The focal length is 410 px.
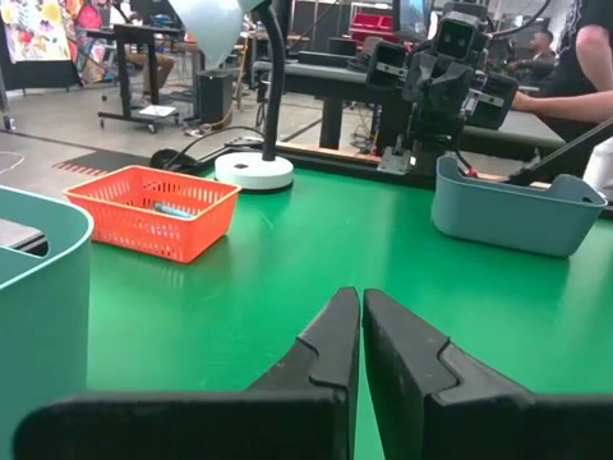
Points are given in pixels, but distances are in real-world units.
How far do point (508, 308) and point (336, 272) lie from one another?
17.5 cm

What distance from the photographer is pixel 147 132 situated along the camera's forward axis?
4.200 m

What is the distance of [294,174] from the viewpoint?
2.372ft

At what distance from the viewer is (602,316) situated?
39.2 cm

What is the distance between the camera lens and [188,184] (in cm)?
50.5

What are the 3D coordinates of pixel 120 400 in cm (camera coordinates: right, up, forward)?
(-1.6, -1.5, 3.6)

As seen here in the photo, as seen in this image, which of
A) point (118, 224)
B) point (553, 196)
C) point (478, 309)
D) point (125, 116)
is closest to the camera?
point (478, 309)

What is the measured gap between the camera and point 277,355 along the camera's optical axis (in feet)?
1.045

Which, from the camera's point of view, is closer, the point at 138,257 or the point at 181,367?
the point at 181,367

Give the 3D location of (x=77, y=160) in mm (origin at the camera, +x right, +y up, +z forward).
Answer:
(-1805, 549, 3328)

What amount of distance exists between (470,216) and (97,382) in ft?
1.429

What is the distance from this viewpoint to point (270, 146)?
68.9 cm

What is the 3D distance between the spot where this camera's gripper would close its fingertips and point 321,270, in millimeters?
331

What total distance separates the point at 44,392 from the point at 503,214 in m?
0.485

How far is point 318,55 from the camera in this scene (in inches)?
47.59

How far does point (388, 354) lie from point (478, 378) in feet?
0.067

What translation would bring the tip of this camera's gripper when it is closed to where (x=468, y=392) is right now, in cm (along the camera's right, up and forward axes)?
(0.7, -0.2, -5.3)

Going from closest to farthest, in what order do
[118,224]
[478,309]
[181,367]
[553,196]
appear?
[181,367] → [478,309] → [118,224] → [553,196]

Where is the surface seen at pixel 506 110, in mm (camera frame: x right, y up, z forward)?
(253, 151, 512)

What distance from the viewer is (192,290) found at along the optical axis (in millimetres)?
389

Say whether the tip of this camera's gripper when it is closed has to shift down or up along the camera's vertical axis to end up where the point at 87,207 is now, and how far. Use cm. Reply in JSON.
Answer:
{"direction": "up", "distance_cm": 4.3}

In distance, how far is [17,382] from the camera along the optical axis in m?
0.212

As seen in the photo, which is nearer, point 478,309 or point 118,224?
point 478,309

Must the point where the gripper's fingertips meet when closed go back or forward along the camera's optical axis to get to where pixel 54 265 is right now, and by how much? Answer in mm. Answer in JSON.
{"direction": "forward", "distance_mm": 101}

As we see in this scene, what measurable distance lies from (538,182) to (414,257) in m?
0.396

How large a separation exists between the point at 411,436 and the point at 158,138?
4.325m

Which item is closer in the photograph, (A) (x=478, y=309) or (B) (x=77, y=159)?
(A) (x=478, y=309)
